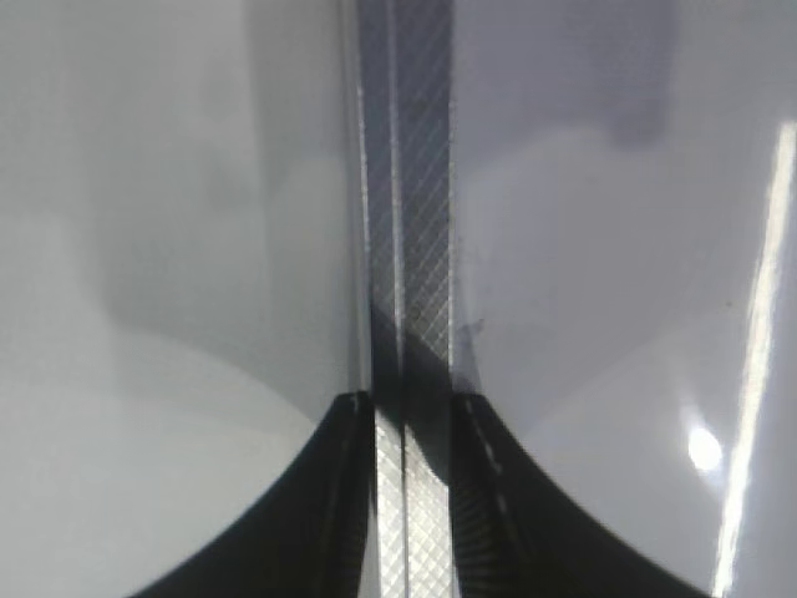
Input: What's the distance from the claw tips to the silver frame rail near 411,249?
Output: 37 mm
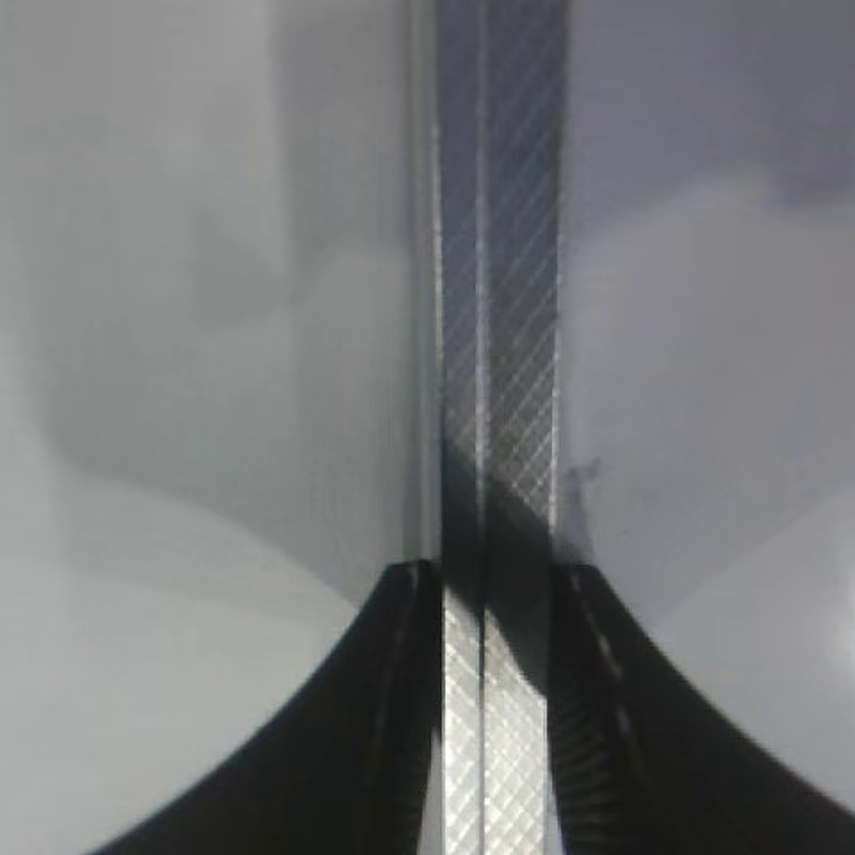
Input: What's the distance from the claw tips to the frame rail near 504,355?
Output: 38 mm
